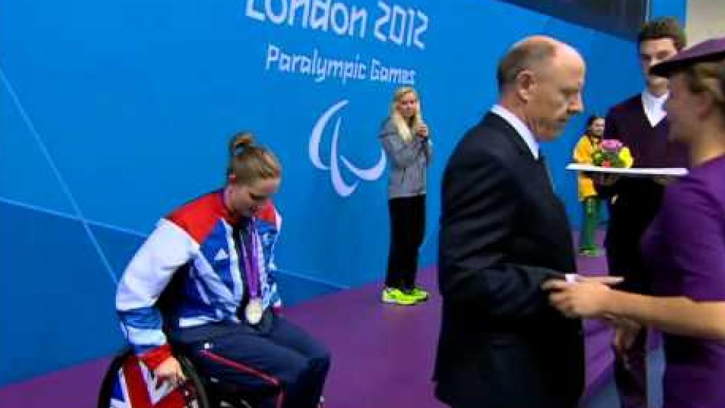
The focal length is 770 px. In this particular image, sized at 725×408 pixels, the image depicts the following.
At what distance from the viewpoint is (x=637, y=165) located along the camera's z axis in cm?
252

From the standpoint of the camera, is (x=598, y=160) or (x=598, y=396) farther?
(x=598, y=160)

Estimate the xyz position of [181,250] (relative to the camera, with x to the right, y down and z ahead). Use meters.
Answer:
(-0.50, 0.13, 2.12)

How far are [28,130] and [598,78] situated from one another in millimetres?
6331

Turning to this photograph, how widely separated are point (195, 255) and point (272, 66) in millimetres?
2038

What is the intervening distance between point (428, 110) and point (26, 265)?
3.16 metres

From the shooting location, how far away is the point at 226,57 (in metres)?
3.72

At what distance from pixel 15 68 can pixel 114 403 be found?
1.35 metres

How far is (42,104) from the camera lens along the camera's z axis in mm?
2915

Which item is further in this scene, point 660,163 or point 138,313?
point 660,163

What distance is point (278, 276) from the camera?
4.23m

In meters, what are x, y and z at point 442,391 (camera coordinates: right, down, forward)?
(0.17, 0.38, 1.59)

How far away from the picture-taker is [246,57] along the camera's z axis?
12.6 feet

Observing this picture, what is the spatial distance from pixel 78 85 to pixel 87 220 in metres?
0.54

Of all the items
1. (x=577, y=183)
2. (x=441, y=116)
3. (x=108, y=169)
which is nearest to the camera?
(x=108, y=169)

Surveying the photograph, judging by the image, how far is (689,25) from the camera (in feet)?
33.7

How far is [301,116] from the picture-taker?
168 inches

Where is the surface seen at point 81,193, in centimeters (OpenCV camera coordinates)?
(-113, -4, 309)

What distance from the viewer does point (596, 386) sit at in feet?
6.38

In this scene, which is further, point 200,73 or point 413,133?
point 413,133

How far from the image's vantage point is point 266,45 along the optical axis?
3.95m

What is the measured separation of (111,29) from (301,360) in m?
1.68

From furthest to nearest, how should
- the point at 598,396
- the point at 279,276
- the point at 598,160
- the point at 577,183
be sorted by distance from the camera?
the point at 577,183 → the point at 279,276 → the point at 598,160 → the point at 598,396
